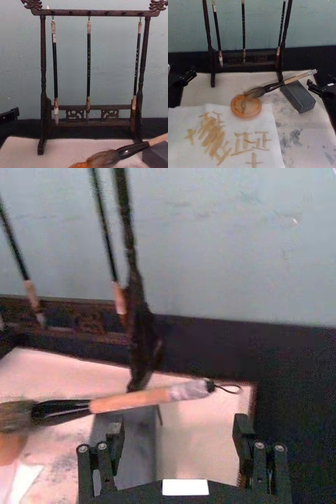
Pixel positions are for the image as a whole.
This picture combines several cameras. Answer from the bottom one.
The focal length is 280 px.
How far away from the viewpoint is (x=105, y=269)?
19.66 inches

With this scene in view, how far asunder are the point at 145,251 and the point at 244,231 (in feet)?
0.53

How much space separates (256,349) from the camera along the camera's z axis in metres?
0.39

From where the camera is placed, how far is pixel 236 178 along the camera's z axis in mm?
355

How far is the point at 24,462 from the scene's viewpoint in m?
0.28

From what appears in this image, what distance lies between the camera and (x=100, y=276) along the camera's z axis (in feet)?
1.68

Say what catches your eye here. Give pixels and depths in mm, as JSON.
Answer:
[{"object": "brush", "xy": [134, 399], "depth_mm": 231}]

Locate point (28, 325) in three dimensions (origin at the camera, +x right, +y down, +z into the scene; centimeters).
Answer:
(-19.9, -1.5, 38.9)

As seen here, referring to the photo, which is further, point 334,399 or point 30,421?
point 334,399

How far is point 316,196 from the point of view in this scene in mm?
338

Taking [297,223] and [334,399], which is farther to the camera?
[297,223]

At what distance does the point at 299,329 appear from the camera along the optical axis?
1.365 ft

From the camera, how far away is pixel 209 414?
0.30m

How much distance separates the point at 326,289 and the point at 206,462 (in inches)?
11.81

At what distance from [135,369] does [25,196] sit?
378 mm

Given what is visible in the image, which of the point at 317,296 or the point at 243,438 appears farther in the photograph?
the point at 317,296

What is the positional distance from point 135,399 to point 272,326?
0.28 m

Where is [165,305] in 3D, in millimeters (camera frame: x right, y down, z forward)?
(-4, -55, 502)
